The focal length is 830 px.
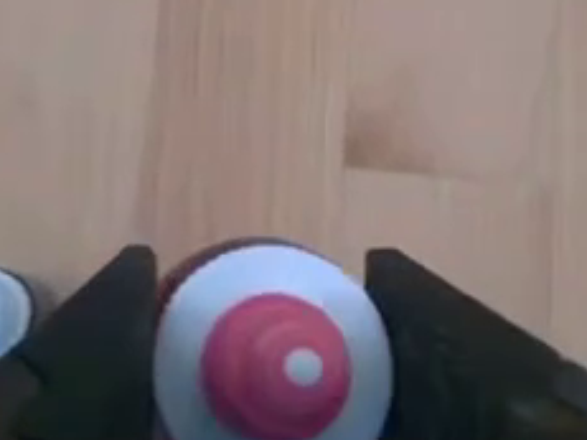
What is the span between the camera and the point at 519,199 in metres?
0.186

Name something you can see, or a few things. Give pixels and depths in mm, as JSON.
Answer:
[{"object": "red cap", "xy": [275, 372], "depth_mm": 81}, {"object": "white shoulder", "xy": [186, 372], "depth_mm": 86}]

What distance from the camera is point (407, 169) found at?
185mm

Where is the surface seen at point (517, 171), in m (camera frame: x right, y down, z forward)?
(0.047, -0.011, 0.187)

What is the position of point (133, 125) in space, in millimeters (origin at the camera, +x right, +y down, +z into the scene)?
(-36, -21, 180)

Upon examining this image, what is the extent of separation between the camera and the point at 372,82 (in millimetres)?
187

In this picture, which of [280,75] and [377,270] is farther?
[280,75]

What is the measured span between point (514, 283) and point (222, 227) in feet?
0.204

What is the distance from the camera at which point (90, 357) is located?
0.073 m

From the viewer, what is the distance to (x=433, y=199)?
18.4 centimetres

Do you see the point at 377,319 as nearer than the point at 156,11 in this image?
Yes

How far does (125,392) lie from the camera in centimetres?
7.7

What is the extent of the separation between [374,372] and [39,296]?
101 millimetres

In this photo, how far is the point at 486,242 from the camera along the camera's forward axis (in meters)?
0.184

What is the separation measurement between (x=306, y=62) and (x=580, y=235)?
0.069 meters

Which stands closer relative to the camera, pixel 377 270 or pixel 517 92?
pixel 377 270

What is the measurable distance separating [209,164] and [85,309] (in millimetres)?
98

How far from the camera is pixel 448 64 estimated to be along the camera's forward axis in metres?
0.190
